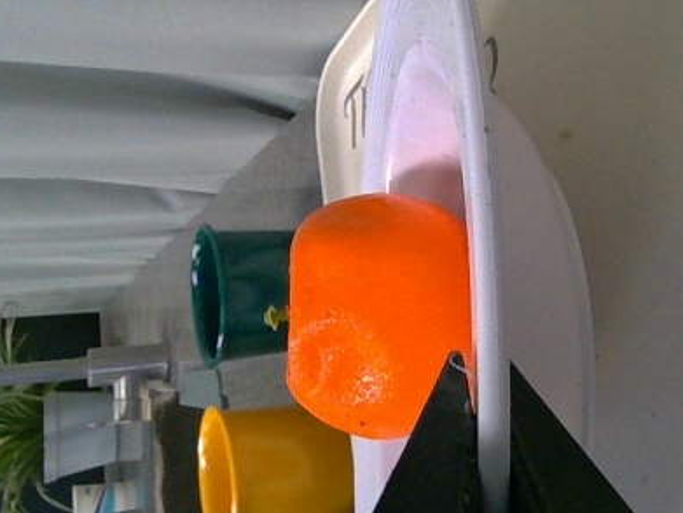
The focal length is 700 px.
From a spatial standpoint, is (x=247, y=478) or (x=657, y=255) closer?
(x=657, y=255)

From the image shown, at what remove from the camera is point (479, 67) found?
0.081 meters

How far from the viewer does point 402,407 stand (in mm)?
149

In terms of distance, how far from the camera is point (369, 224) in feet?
0.524

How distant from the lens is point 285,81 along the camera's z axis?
0.415 metres

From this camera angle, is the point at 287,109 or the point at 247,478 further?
the point at 287,109

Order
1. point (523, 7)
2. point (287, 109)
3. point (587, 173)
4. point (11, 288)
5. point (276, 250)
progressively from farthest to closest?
point (11, 288) > point (287, 109) > point (276, 250) > point (523, 7) > point (587, 173)

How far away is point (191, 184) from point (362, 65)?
0.307 meters

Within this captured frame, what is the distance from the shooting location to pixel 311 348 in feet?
0.515

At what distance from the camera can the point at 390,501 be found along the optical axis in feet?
0.234

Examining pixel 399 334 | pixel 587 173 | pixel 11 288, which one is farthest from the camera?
pixel 11 288

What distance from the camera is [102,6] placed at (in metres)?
0.283

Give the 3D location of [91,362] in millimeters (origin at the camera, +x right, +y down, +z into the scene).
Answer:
(-286, 120, 833)

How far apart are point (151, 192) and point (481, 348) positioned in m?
0.599

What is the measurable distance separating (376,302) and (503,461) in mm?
74

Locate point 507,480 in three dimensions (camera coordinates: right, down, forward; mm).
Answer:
(19, 25, 77)

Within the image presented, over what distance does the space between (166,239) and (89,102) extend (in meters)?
0.415

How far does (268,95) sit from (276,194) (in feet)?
0.216

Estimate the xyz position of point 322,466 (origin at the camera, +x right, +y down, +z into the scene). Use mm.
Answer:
(-9, 104, 353)

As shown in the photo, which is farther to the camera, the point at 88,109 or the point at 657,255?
the point at 88,109

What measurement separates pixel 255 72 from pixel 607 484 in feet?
1.097

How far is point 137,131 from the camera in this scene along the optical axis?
447 millimetres

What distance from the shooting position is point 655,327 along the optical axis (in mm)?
166
